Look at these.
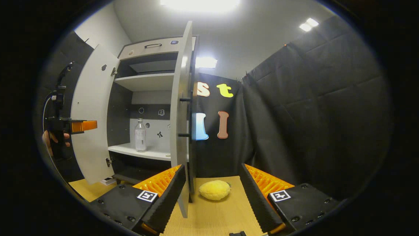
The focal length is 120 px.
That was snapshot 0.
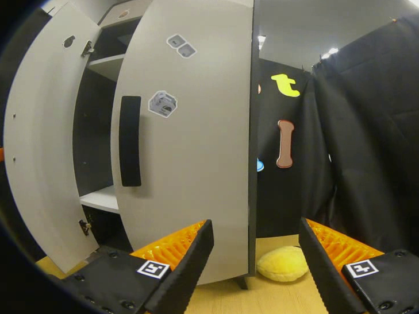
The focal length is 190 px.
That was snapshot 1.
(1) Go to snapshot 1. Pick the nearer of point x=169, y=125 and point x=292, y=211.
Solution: point x=169, y=125
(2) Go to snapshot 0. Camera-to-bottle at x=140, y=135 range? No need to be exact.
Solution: around 52 centimetres
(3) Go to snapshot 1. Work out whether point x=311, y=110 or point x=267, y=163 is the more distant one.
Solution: point x=311, y=110
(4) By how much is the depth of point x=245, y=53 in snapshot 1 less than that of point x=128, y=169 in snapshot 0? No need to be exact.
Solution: 26 centimetres
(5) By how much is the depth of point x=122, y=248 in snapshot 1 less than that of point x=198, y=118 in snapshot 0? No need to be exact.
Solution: 48 centimetres
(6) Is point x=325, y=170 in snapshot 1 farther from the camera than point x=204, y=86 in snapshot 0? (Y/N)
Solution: N
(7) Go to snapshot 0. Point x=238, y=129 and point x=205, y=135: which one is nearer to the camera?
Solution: point x=205, y=135
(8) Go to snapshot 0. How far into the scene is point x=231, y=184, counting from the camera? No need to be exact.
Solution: around 81 centimetres
